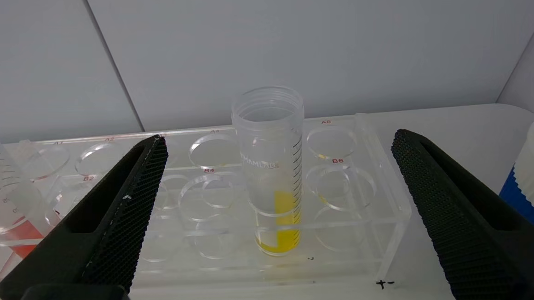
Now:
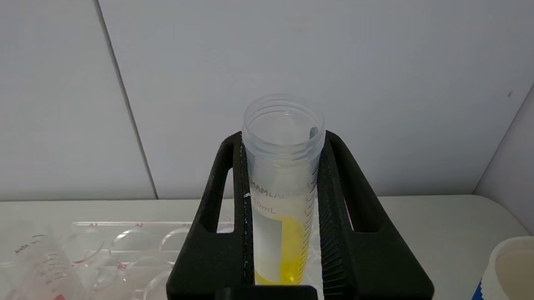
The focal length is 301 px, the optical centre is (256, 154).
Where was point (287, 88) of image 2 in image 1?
out of view
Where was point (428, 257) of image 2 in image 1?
hidden
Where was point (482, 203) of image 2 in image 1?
[505, 110]
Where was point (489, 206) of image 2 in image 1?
[513, 112]
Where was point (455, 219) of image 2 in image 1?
[473, 127]
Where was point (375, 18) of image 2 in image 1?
out of view
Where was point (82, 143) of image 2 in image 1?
[46, 62]
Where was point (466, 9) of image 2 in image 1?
out of view
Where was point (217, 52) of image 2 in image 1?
out of view
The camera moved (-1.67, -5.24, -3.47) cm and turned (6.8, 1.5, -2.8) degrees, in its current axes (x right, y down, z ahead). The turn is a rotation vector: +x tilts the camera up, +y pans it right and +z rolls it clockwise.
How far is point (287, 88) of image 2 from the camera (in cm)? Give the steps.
In image 1: out of view, so can't triangulate
Depth by eye ≈ 28.9 cm
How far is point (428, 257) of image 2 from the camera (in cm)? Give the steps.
In image 1: hidden, so can't triangulate
Depth by eye ≈ 28.5 cm
